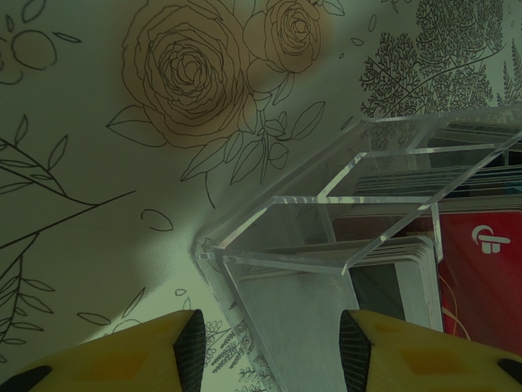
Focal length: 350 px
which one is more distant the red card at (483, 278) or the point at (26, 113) The red card at (483, 278)
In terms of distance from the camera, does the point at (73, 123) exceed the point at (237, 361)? No
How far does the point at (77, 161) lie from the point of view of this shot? 0.085 m
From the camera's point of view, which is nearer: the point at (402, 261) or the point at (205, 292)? The point at (402, 261)
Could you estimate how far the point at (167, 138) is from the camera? 0.098 m
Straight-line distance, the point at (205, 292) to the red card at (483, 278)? 0.088 m
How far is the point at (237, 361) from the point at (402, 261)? 0.074 m
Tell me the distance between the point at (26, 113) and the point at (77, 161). 0.015 m
